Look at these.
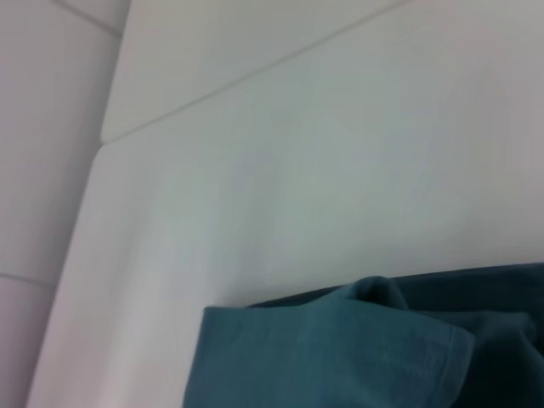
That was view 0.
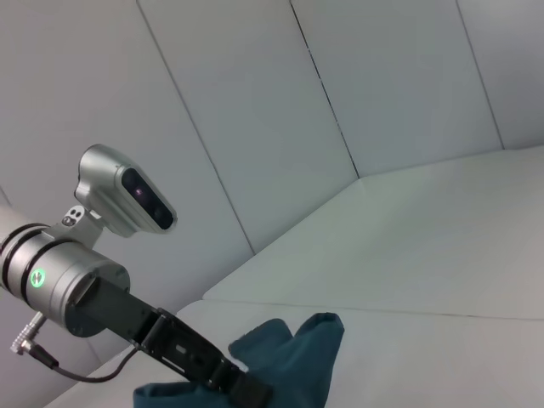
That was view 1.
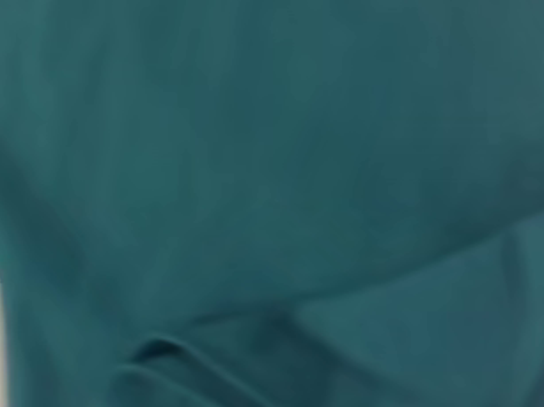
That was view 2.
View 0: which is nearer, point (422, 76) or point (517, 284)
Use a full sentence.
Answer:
Point (422, 76) and point (517, 284) differ in depth, and the closer of them is point (517, 284).
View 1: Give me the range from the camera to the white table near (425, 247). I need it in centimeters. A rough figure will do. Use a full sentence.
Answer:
Along the camera's viewing axis, the white table near (425, 247) is 80cm out.
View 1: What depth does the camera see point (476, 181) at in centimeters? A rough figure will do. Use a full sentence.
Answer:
The depth at point (476, 181) is 99cm.
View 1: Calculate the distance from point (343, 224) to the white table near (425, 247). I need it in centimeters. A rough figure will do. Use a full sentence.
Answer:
As the crow flies, point (343, 224) to the white table near (425, 247) is 29cm.
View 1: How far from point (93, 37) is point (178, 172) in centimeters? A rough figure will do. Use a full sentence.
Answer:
As the crow flies, point (178, 172) to point (93, 37) is 31cm.
